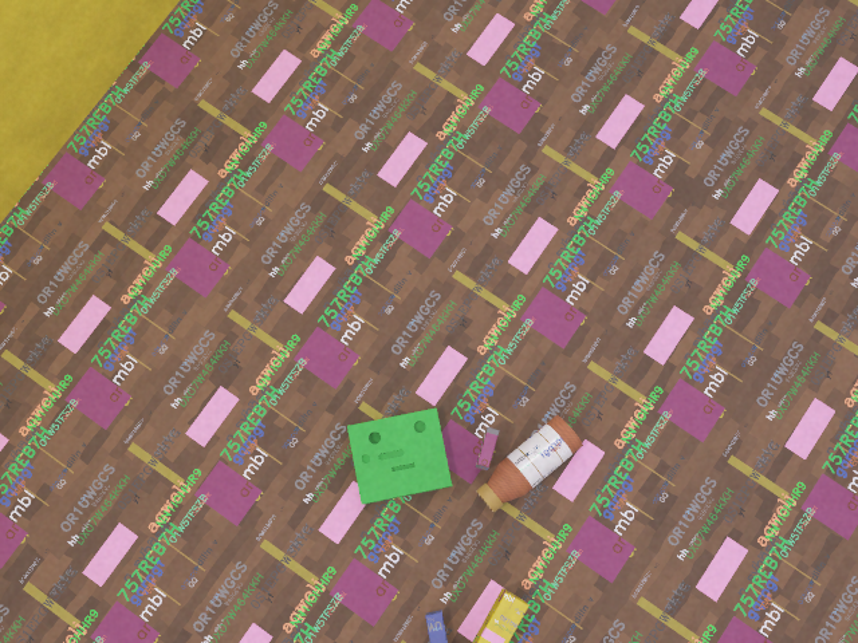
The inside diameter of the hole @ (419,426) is 13 millimetres.
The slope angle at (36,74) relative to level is 90 degrees.
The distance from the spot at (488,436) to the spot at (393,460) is 111 millimetres.
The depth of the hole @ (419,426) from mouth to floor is 9 millimetres.
